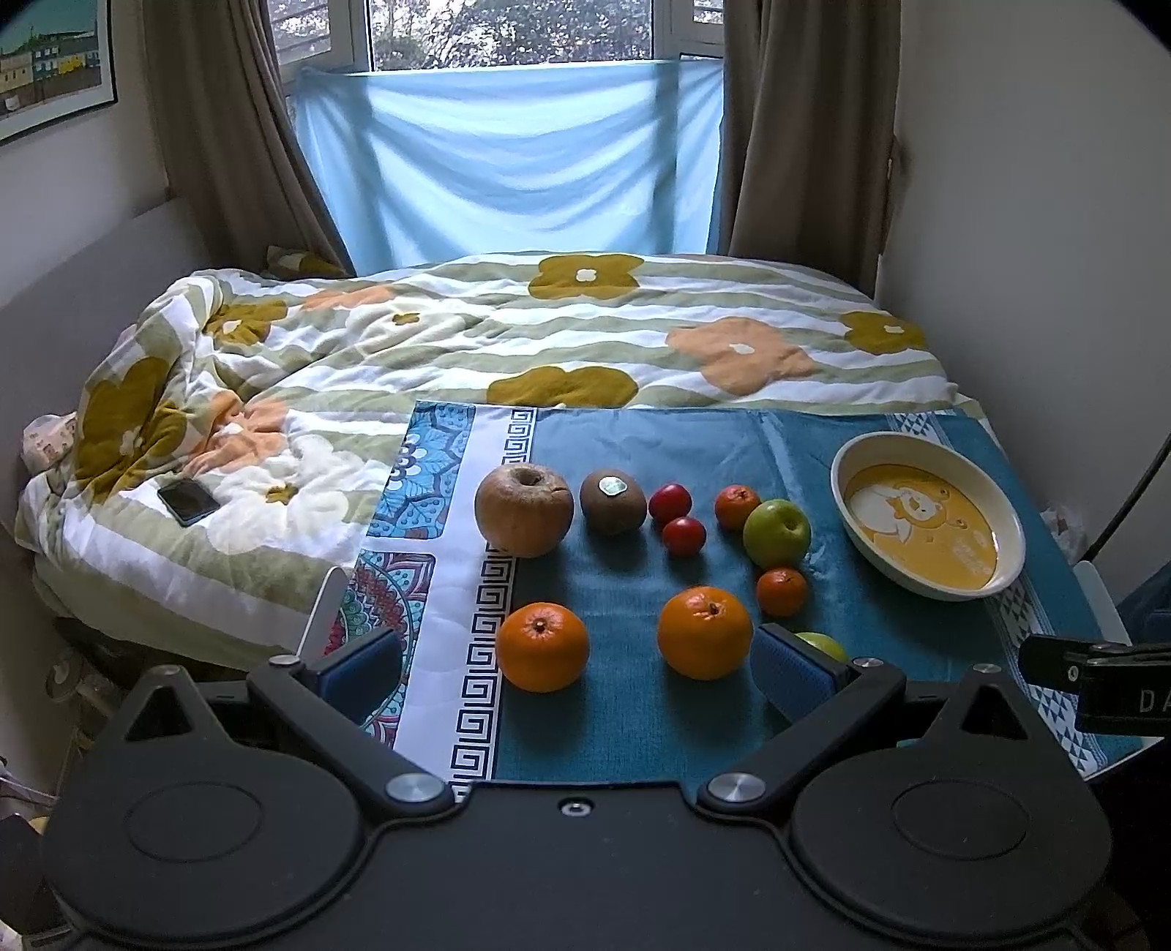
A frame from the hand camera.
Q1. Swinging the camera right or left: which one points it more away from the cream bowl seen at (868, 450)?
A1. left

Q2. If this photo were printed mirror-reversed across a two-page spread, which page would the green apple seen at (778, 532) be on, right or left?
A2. left

